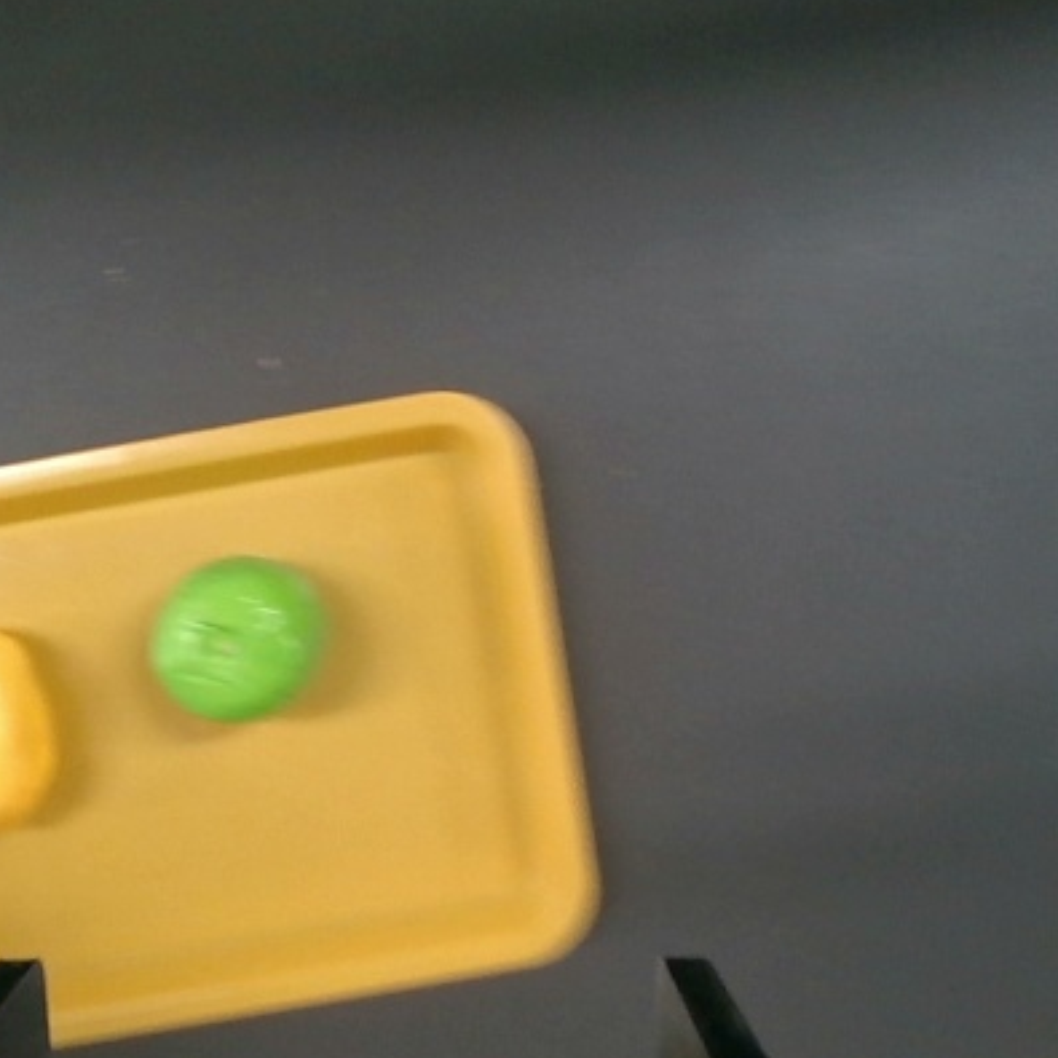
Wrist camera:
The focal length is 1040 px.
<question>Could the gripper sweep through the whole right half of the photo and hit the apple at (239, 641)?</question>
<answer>No.</answer>
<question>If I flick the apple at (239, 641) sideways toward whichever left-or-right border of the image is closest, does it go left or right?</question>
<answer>Left.</answer>
